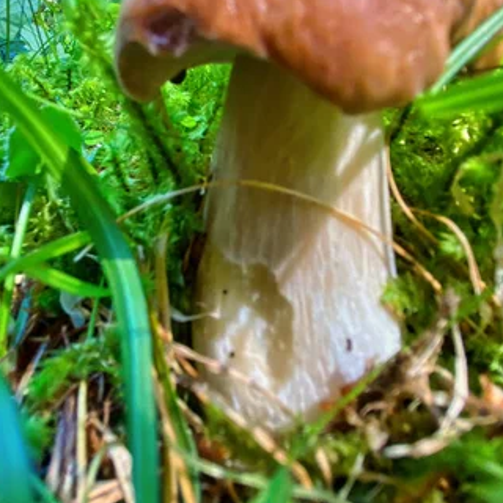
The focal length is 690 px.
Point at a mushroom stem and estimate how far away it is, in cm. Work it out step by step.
Pixel: (294, 249)
Edge pixels: (288, 425), (291, 76)
Size in the image = √((291 − 288)² + (425 − 76)²) = 349 px
Actual size ≈ 8.9 cm
Distance from the camera = focal length × actual size ÷ size in the image = 690 × 8.9 ÷ 349 = 17.6 cm
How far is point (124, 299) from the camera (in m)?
0.14
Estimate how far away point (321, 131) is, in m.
0.17
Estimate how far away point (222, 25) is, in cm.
13.5
